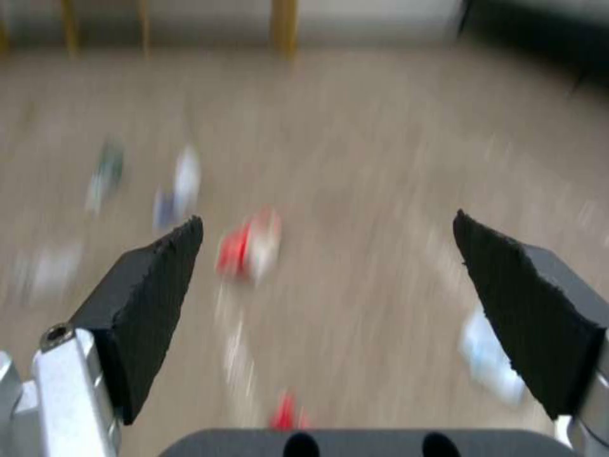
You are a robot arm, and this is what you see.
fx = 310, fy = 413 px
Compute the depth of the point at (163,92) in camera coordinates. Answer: 125.5 centimeters
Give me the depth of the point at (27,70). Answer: 128.0 centimeters
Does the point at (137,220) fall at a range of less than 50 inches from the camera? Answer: yes
